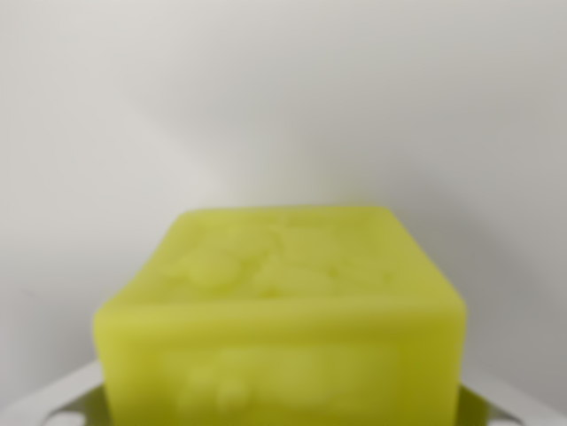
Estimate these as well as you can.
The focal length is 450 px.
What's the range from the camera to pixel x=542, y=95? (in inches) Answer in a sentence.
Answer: The z-distance from the camera to pixel x=542, y=95 is 4 inches.
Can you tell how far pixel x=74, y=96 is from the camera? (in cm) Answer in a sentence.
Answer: The range from the camera to pixel x=74, y=96 is 10 centimeters.
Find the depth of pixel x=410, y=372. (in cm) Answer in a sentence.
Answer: Pixel x=410, y=372 sits 7 centimeters from the camera.
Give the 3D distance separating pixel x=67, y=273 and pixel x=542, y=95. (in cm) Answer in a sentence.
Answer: The distance of pixel x=67, y=273 from pixel x=542, y=95 is about 12 centimeters.
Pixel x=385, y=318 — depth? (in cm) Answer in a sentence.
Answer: Pixel x=385, y=318 sits 7 centimeters from the camera.
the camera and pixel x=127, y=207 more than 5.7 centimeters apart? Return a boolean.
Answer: true
